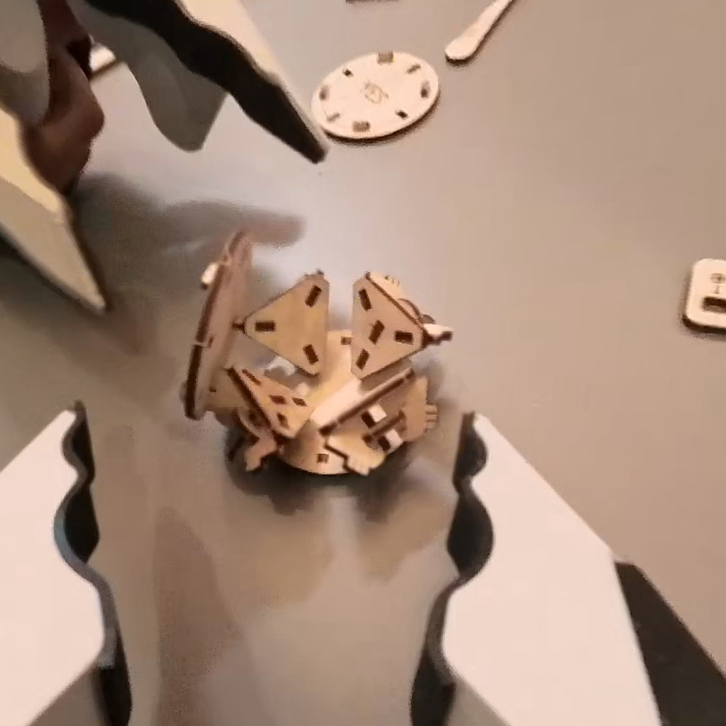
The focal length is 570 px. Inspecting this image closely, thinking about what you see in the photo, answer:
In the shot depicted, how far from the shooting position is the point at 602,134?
0.791 feet

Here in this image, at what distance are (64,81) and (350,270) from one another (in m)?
0.128

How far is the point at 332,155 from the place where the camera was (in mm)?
255

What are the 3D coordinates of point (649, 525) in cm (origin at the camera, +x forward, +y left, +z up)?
(15.8, -7.3, -4.4)

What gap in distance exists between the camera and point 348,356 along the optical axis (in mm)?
182

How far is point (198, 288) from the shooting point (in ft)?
0.731

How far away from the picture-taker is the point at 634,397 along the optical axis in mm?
179

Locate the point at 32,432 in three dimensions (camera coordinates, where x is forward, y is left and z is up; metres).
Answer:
(0.192, 0.123, -0.025)

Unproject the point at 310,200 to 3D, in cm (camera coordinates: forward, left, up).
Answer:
(24.2, 2.5, 6.2)

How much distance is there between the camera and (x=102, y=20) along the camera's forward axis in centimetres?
19.4

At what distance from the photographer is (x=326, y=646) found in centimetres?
14.4

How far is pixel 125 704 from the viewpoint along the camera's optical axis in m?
0.069

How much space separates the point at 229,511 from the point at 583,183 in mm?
168

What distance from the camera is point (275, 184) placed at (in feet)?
0.820
